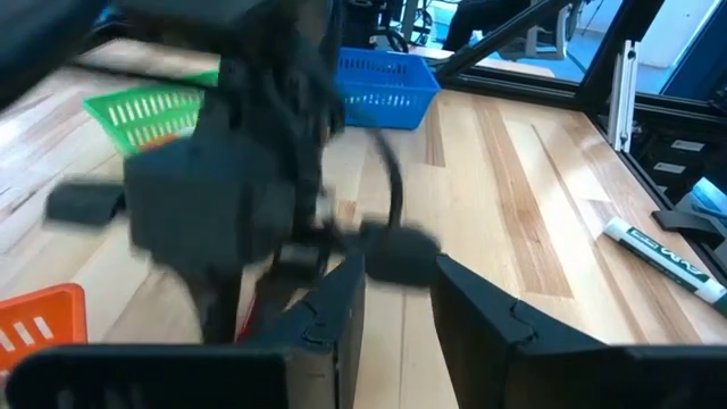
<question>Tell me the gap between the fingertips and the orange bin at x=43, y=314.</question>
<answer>174 mm</answer>
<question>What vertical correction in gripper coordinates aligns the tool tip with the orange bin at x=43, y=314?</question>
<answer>down 49 mm</answer>
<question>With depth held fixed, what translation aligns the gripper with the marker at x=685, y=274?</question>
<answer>right 249 mm, down 96 mm</answer>
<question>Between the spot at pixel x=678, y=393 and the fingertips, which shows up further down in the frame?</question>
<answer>the spot at pixel x=678, y=393</answer>
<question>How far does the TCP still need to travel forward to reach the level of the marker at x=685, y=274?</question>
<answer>164 mm</answer>
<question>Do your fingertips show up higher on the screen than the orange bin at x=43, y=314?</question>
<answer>yes</answer>
